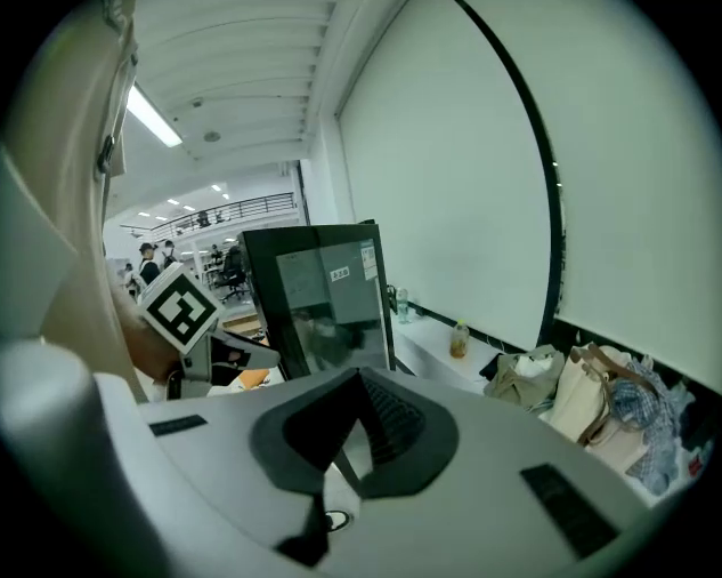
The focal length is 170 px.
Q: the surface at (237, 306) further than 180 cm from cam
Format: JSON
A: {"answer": true}
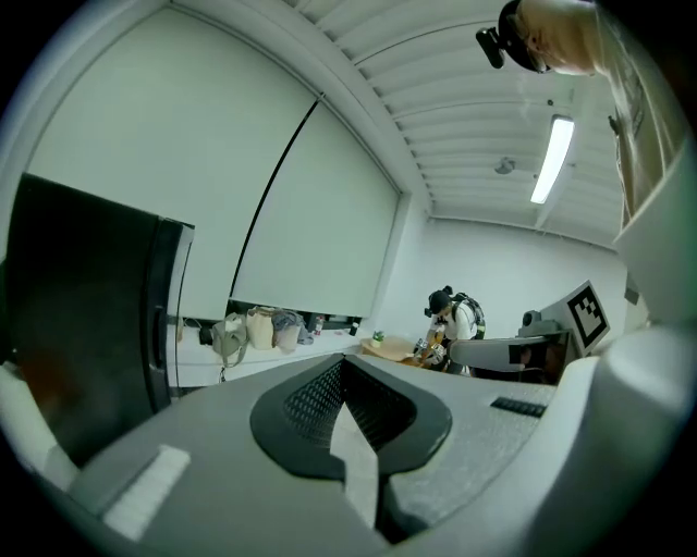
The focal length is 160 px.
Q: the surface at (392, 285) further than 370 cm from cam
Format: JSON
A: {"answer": false}
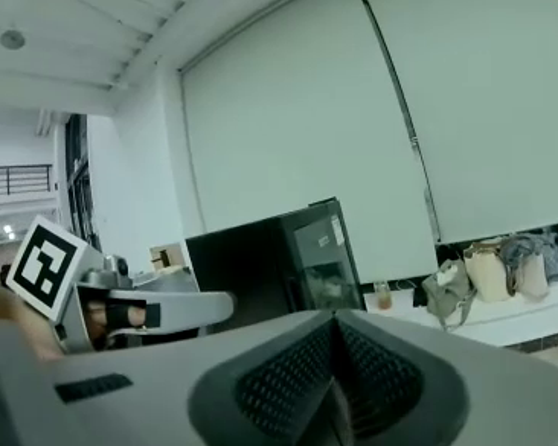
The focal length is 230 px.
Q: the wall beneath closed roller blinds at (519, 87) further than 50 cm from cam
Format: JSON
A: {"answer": true}
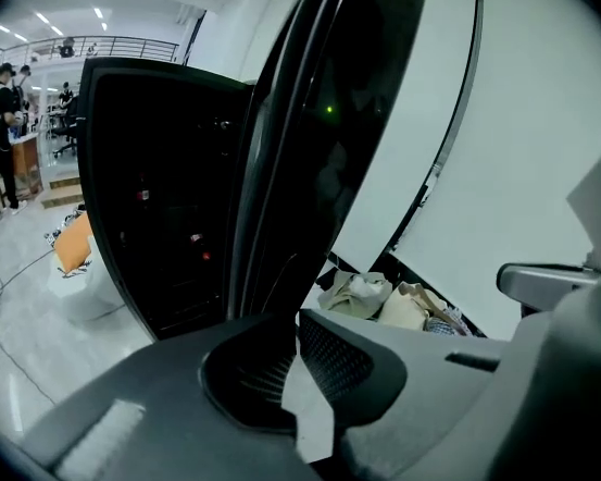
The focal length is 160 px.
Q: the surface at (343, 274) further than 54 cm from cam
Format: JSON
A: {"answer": true}
